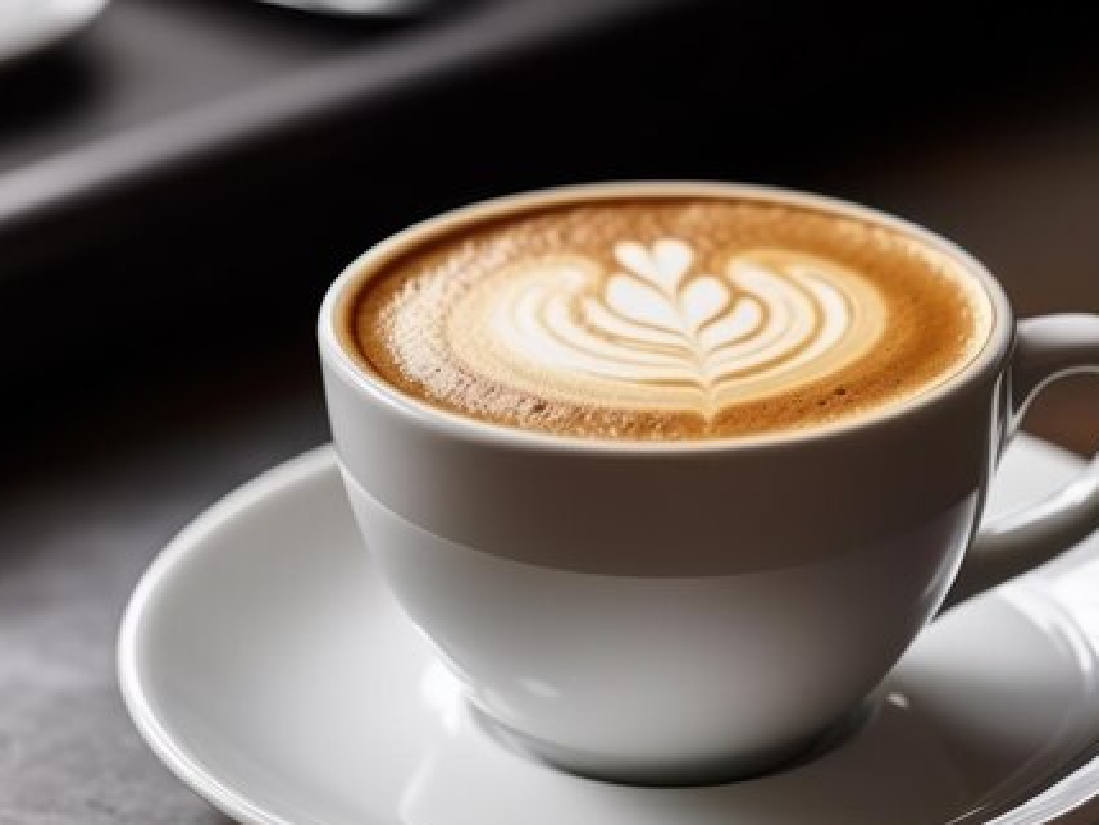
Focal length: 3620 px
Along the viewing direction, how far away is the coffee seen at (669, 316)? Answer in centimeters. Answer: approx. 52.8 centimeters
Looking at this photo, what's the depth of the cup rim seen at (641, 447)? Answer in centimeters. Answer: approx. 47.5 centimeters
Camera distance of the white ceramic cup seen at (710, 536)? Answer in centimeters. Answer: approx. 48.1 centimeters
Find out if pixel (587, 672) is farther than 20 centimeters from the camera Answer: yes
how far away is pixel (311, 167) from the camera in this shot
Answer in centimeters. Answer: approx. 68.6 centimeters
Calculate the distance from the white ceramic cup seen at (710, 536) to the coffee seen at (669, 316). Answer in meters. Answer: approx. 0.057 meters
